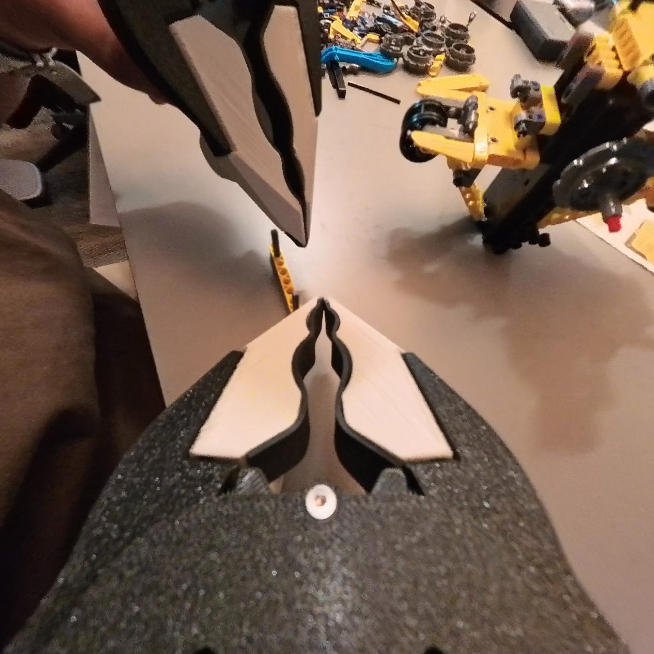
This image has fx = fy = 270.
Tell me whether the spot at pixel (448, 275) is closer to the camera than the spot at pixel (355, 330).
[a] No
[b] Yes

a

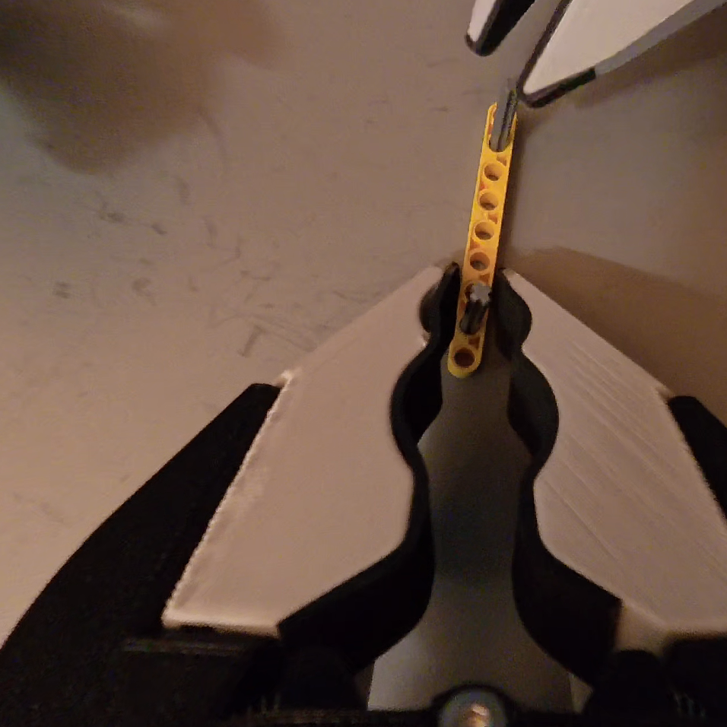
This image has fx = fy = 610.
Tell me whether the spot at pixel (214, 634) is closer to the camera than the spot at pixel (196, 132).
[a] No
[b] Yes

b

